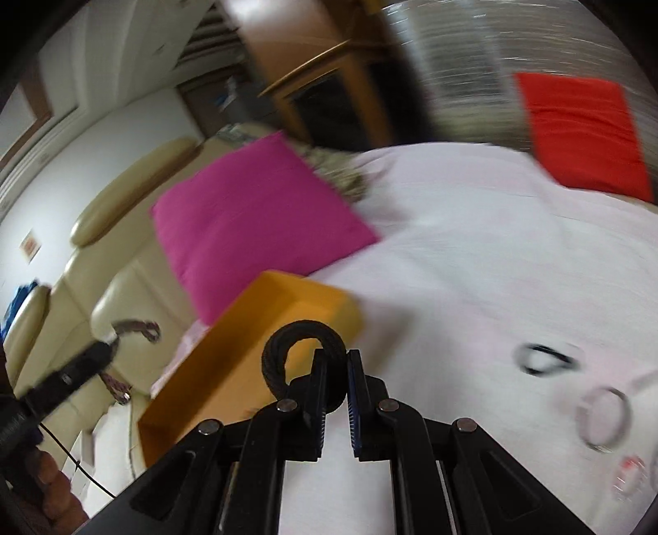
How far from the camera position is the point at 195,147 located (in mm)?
646

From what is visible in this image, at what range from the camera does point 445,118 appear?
702mm

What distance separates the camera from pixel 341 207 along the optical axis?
1.518ft

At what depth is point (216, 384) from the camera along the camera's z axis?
341 mm

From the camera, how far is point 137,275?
0.46 metres

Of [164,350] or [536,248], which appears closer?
[536,248]

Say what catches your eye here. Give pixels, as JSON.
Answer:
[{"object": "red cushion", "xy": [583, 128]}, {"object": "reddish ring", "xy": [629, 477]}, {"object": "orange box", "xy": [263, 342]}, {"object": "watch band", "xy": [136, 329]}, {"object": "silver bangle", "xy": [604, 415]}, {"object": "black braided ring-shaped bracelet", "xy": [283, 350]}]

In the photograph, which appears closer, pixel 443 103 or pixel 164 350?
pixel 164 350

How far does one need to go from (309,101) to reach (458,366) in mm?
942

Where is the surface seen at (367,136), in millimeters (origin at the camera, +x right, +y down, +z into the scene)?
(121, -517, 742)

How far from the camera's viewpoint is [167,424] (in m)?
0.31

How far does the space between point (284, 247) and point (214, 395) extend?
0.27 metres

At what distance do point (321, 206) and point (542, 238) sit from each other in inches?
15.11

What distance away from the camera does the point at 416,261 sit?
14.18 inches

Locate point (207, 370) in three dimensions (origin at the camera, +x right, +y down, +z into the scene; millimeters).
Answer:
(-200, 132, 354)

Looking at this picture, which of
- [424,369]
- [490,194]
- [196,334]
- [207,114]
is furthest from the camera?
[207,114]

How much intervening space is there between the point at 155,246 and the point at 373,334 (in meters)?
0.54

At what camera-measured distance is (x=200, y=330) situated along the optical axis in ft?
1.54
